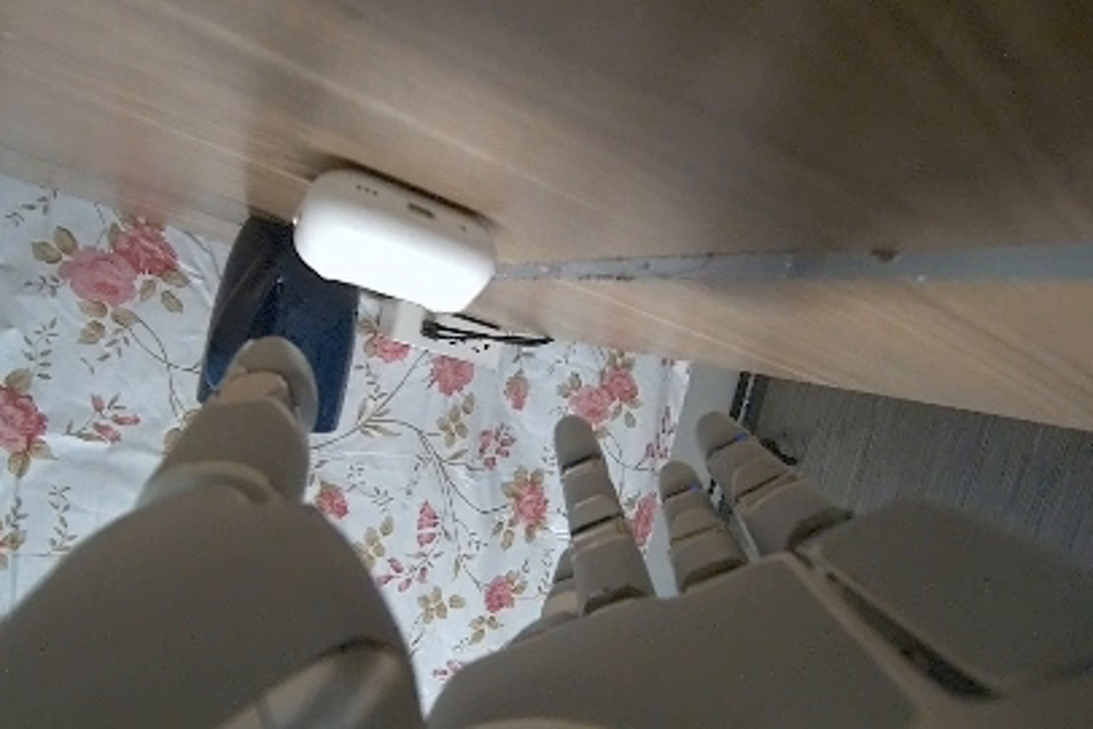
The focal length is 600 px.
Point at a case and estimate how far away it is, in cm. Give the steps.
Location: (391, 235)
Edge pixels: (301, 208), (495, 273)
Size in pixels = √((495 - 301)² + (273 - 208)²) = 205 px
Physical size ≈ 5.8 cm
Depth = focal length · physical size / size in pixels = 600 · 5.8 / 205 = 17.0 cm
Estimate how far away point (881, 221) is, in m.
0.106
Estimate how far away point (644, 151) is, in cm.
10.4
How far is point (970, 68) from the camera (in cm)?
6.2
